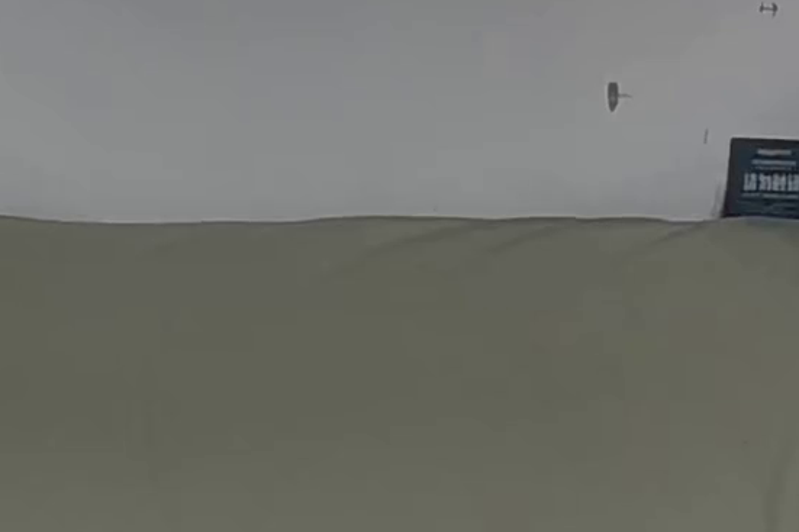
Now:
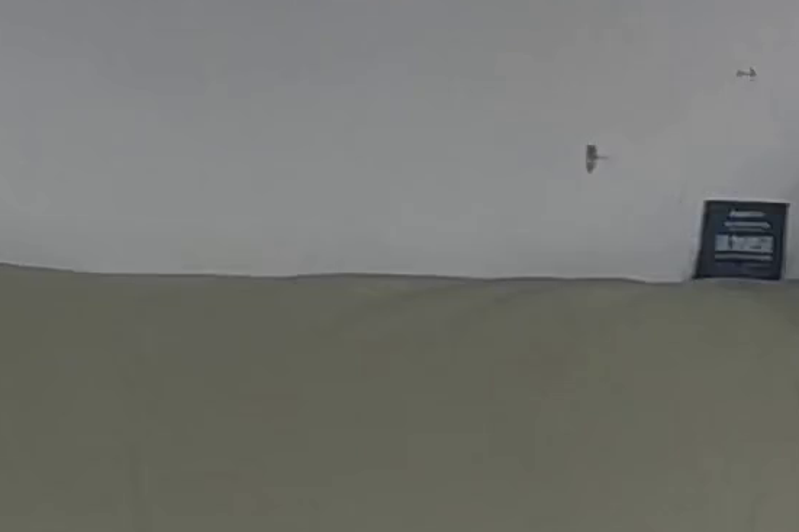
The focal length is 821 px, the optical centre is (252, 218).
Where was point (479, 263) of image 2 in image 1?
[502, 205]
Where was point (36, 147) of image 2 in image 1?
[53, 99]
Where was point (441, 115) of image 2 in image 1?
[458, 54]
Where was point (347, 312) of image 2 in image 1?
[367, 251]
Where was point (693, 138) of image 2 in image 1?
[715, 76]
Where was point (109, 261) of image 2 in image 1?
[128, 212]
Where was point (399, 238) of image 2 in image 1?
[420, 181]
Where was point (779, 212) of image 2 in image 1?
out of view
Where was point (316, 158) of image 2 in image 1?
[334, 101]
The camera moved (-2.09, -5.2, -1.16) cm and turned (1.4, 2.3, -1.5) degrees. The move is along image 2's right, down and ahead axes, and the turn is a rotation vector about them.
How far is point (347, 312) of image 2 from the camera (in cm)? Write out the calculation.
In image 1: (367, 251)
Lens distortion: small
Without the rotation = (367, 251) rotated by (-1.4, -2.3, 1.5) degrees = (333, 273)
Parallax in y = 273 - 312 = -39 px
Pixels from centre = 273 - 218 = 55 px
Depth = (focal length × move down - pixels from centre × move ahead) / parallax = (821 × (-5.2) - 55 × (-1.16)) / (-39) = (-4269.2 - (-63.8)) / (-39) = -4205.4 / (-39) = 107.8 cm
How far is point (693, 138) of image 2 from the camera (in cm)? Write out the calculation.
In image 1: (715, 76)
Lens distortion: too large to triangulate
Estimated depth ≈ 121.9 cm
